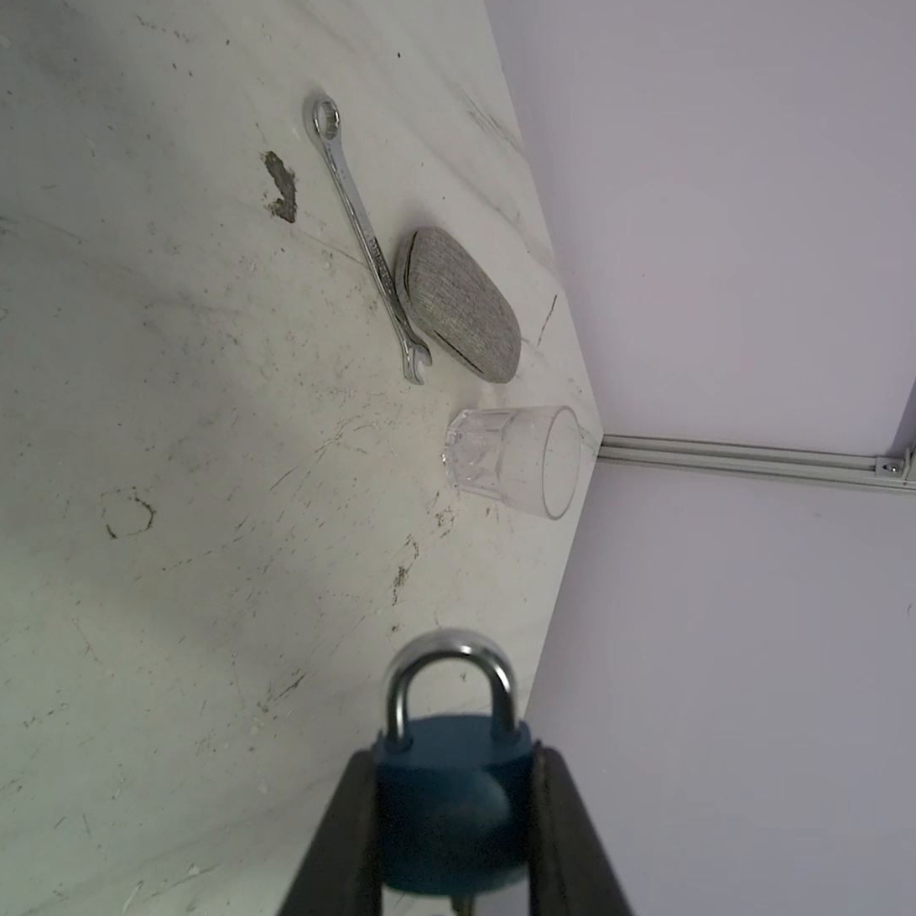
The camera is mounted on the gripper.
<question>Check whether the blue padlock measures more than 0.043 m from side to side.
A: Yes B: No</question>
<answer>B: No</answer>
